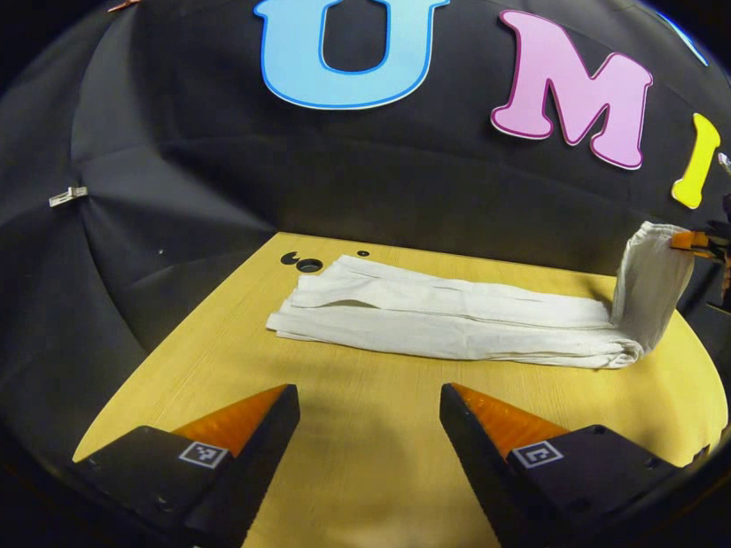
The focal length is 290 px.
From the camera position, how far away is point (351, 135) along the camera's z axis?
1.434 ft

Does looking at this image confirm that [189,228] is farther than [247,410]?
Yes

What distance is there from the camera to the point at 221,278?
0.707m

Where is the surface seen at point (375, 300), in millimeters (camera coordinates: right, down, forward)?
(16, 50, 466)

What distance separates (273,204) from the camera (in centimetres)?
59.8

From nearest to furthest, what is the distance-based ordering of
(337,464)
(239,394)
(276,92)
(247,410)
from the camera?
(247,410)
(337,464)
(239,394)
(276,92)

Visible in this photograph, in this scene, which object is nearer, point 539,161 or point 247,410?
point 247,410

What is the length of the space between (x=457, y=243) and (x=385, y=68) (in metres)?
0.421

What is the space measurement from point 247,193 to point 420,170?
384 mm

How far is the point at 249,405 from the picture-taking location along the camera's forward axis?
0.122m

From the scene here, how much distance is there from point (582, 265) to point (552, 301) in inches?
7.94

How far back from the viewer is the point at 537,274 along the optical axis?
22.43 inches

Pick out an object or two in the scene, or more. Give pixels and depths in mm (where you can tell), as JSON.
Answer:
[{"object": "clip", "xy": [67, 196]}, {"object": "wooden table", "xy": [372, 470], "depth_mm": 222}, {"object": "black cloth wall", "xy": [355, 169], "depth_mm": 495}]

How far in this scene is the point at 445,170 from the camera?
45.9cm

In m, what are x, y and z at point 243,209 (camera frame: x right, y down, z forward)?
(-0.295, -0.173, 0.620)

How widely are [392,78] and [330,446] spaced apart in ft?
1.863

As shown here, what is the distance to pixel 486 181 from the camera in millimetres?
456

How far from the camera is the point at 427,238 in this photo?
0.595 meters
